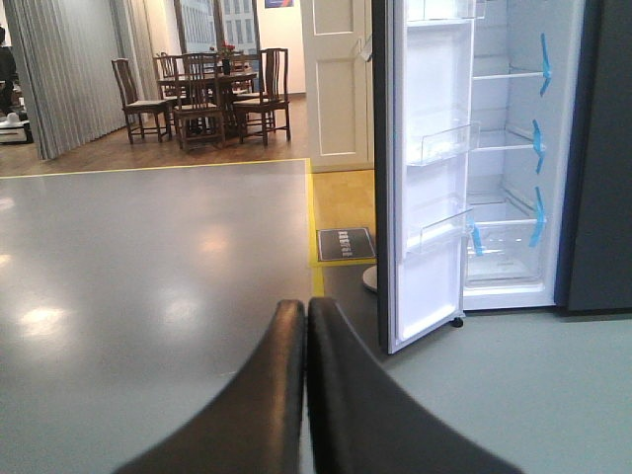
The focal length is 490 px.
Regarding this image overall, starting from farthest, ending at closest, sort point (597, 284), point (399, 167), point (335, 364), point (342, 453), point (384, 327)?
point (597, 284)
point (384, 327)
point (399, 167)
point (335, 364)
point (342, 453)

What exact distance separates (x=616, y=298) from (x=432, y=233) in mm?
768

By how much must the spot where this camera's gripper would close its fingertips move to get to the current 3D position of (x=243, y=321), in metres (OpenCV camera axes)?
(-0.239, 0.383, 1.789)

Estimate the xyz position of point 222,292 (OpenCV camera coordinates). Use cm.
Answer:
(-36.2, 34.0, 215.6)

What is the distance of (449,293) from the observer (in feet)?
5.58

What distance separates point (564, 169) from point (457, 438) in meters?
1.82

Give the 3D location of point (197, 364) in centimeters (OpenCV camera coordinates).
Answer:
(-36.6, 50.8, 166.8)

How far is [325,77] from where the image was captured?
4.02 metres

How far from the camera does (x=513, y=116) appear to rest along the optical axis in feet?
6.51

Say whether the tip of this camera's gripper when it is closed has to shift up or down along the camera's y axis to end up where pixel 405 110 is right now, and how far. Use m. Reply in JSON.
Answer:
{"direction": "up", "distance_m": 0.314}

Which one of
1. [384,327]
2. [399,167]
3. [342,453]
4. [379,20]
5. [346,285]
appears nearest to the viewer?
[342,453]

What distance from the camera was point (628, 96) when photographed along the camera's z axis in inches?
59.15

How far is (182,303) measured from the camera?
209.4 cm

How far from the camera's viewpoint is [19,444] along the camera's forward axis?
4.524 ft

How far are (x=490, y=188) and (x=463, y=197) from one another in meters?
0.64

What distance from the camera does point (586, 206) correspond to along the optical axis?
162.0 centimetres

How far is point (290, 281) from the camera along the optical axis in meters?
2.20

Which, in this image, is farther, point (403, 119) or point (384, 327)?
point (384, 327)

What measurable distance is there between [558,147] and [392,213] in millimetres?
684

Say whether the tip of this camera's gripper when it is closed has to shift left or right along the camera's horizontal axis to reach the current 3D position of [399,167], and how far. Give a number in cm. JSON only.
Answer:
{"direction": "right", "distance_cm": 26.4}

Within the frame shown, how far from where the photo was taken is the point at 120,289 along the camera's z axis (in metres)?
2.27

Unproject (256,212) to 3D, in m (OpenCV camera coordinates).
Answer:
(-0.317, -0.020, 3.191)

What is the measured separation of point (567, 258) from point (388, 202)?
30.34 inches

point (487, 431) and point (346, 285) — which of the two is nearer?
point (487, 431)

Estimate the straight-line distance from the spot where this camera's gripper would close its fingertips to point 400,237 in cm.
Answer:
133.4

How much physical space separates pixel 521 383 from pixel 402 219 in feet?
2.00
